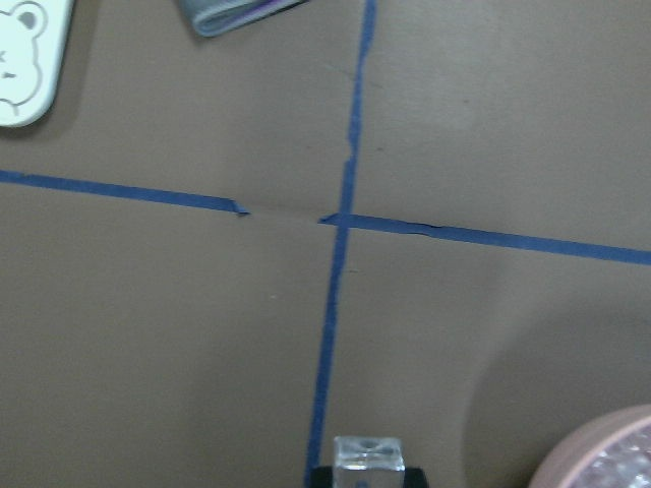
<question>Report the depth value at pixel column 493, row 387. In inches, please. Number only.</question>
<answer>13.4</answer>
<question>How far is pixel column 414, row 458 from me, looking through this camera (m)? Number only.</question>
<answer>0.339</answer>
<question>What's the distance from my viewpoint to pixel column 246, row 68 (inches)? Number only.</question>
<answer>14.7</answer>
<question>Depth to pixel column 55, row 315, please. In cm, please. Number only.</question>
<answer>36.8</answer>
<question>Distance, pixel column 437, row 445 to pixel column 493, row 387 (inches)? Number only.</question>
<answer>2.3</answer>
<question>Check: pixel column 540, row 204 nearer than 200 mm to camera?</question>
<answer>No</answer>
